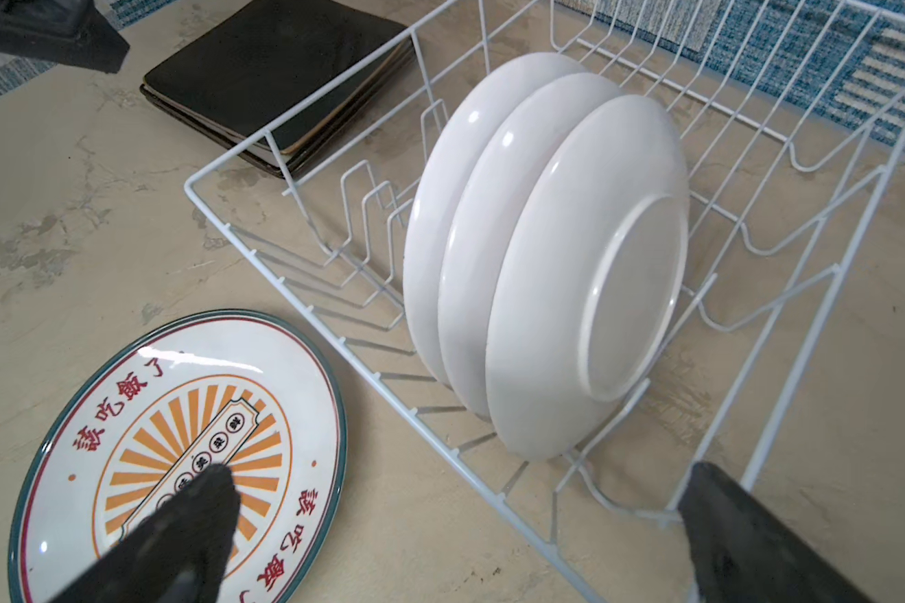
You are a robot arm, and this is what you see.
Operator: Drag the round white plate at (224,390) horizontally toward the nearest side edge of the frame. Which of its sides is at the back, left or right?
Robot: right
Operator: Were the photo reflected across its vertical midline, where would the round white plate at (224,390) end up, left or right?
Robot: right
